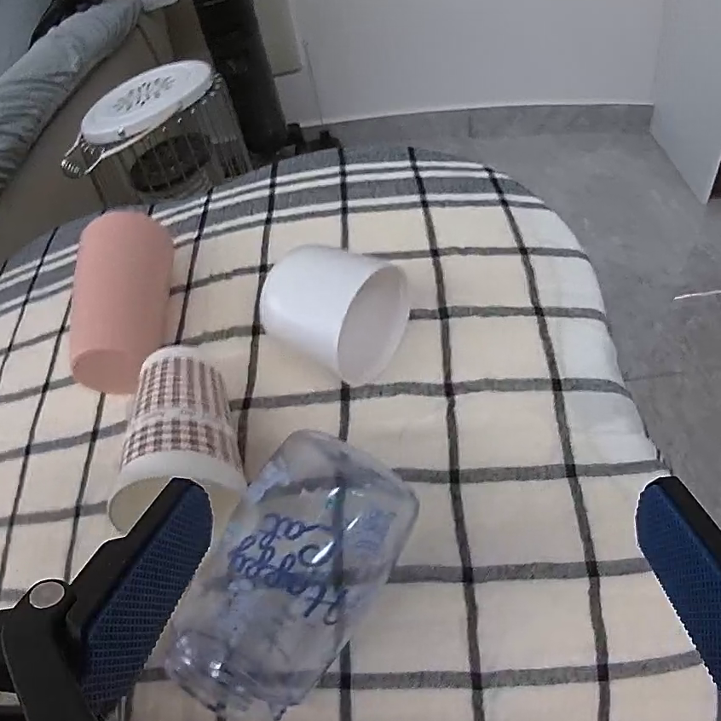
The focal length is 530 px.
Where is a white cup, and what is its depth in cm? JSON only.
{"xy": [337, 304], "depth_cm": 25.2}
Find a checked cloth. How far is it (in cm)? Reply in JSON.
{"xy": [522, 696], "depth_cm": 18.9}
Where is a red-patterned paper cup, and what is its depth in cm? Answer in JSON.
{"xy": [181, 431], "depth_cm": 21.9}
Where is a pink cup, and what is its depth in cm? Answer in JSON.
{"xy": [124, 266], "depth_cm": 28.9}
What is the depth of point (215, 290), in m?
0.353
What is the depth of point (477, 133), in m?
1.302
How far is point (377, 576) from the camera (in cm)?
19.1
